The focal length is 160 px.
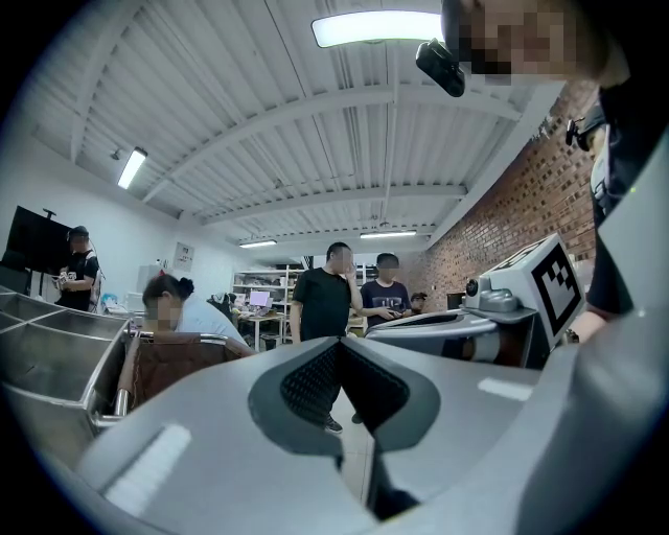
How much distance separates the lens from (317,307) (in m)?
1.244

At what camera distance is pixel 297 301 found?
1.273m

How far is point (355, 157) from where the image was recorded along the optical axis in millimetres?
2368

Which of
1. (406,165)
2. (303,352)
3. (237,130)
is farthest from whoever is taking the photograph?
(406,165)

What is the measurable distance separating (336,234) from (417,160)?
280.3 cm

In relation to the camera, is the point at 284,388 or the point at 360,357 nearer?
the point at 284,388

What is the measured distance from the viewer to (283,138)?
194.5cm

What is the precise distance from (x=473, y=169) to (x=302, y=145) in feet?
10.743

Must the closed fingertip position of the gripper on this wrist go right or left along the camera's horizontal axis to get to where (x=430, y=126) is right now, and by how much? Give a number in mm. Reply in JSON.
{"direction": "right", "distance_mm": 1376}

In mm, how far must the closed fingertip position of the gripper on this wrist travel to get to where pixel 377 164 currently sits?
3035

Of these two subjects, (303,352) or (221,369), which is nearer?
(221,369)

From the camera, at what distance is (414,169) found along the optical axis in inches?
100.39

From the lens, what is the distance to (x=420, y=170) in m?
2.558

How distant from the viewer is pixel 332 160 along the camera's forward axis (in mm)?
2413

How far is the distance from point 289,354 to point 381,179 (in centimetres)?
331.9

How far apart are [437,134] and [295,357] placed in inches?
120.22

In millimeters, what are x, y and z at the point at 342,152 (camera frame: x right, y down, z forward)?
(110, -1700, 2261)

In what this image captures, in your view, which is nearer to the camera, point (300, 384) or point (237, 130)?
point (300, 384)

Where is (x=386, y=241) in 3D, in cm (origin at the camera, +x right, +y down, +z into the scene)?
(145.9, -45.8, 440.6)

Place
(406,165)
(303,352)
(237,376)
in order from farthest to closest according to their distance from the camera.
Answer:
1. (406,165)
2. (303,352)
3. (237,376)

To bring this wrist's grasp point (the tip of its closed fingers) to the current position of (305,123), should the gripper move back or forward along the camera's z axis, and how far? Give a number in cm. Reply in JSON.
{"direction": "forward", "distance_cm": 165.5}

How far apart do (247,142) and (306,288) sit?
7.753 ft

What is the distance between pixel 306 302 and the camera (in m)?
1.275

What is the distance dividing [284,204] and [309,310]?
8.860 feet

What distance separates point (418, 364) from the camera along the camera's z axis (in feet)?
0.201

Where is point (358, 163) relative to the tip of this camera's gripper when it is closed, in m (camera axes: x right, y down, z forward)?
(0.382, -1.689, 2.379)

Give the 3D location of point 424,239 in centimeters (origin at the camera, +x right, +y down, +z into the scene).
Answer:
(264.3, -53.1, 429.5)
